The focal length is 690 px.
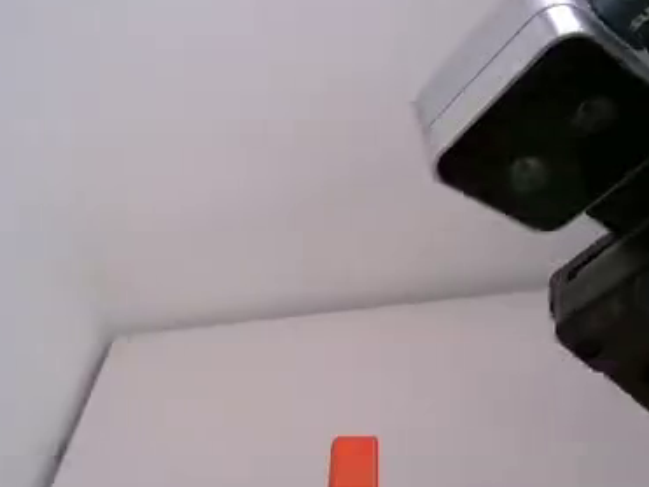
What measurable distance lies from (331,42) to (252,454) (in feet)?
1.62

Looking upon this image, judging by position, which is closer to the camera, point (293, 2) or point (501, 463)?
point (501, 463)

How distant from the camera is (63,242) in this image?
2.920 feet

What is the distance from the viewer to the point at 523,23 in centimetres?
13.0

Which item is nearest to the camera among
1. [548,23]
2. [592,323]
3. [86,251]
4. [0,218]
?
[548,23]

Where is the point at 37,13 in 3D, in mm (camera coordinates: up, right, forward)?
(264, -330, 826)

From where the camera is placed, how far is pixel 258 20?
84.1 cm

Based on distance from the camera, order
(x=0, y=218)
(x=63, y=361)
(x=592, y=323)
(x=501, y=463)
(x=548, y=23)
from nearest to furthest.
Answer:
(x=548, y=23) < (x=592, y=323) < (x=501, y=463) < (x=0, y=218) < (x=63, y=361)

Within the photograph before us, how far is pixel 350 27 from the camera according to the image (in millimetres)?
848

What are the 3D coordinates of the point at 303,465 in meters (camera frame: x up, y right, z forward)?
(-0.228, -0.021, 0.690)

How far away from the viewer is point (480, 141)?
0.14m

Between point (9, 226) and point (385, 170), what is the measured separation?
45.7 cm

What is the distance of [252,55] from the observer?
2.809 ft

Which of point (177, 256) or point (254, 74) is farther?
point (177, 256)

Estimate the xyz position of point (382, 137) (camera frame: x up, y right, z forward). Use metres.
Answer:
(0.137, 0.076, 0.901)

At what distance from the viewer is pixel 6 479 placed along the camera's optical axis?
641 mm

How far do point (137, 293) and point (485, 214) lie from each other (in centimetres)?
50.0

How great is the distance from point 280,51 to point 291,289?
32.7cm

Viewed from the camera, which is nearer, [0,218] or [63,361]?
[0,218]

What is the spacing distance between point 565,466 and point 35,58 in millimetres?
751

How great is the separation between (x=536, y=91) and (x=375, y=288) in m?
0.86

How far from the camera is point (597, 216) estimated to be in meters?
0.17

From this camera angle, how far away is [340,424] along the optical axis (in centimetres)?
74.7
